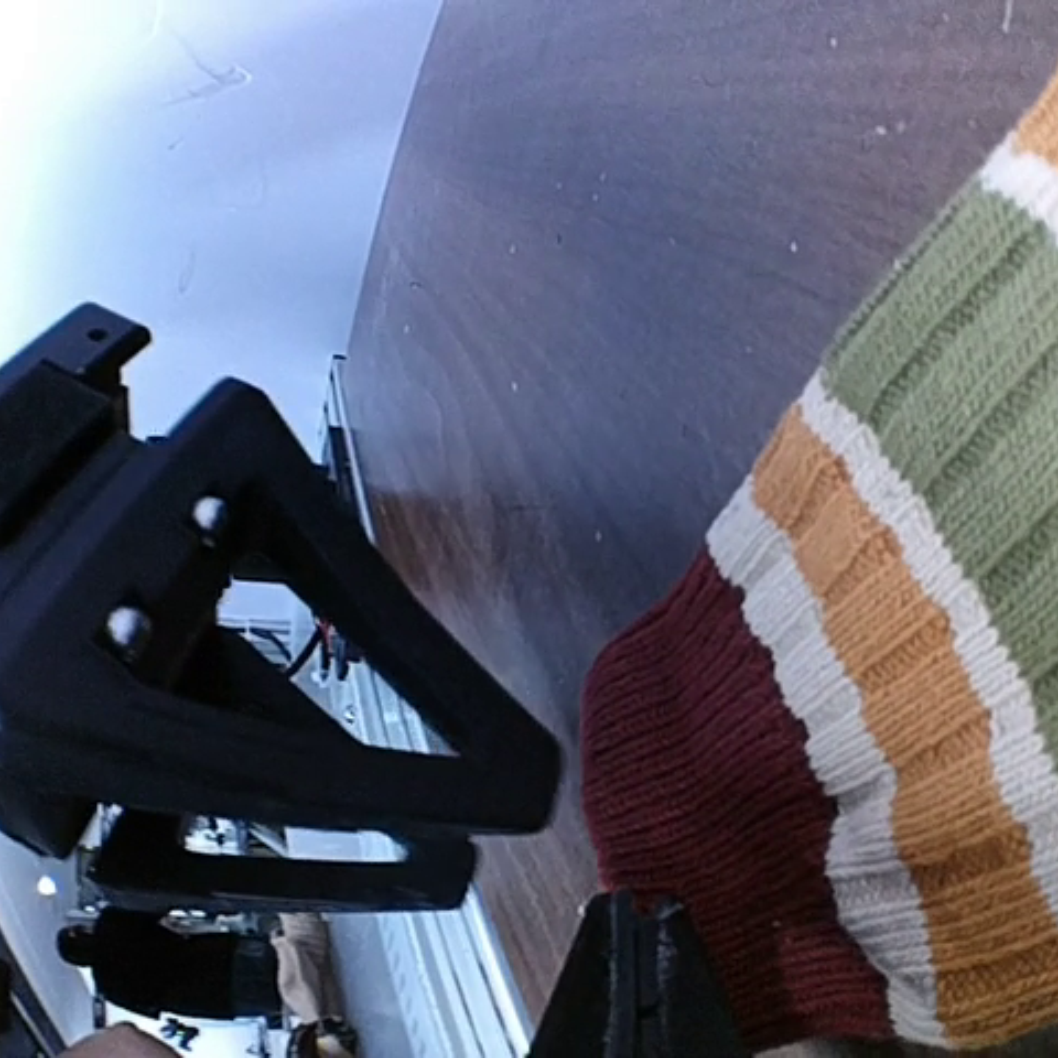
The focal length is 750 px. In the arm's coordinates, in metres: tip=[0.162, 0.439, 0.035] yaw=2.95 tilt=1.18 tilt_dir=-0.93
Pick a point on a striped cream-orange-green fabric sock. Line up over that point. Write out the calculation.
Striped cream-orange-green fabric sock: at (959, 739)
Spot straight below the gripper: (726, 908)
Gap right in the picture ≈ 0.042 m
Gap up in the picture ≈ 0.025 m
Picture right, in the arm's axes = (cos(yaw), sin(yaw)) = (cos(2.95), sin(2.95)) = (-0.982, 0.190)
Picture up, in the arm's axes = (-sin(yaw), cos(yaw)) = (-0.190, -0.982)
Move = gap right · picture right + gap up · picture up = 0.042 · (-0.982, 0.190) + 0.025 · (-0.190, -0.982) = (-0.046, -0.017) m
New position = tip + move = (0.162, 0.439) + (-0.046, -0.017) = (0.116, 0.422) m
Length of the move = √((-0.046)² + (-0.017)²) = 0.049 m
Lined up to begin with (within 0.02 m)? 0.049 ≥ 0.02, so no
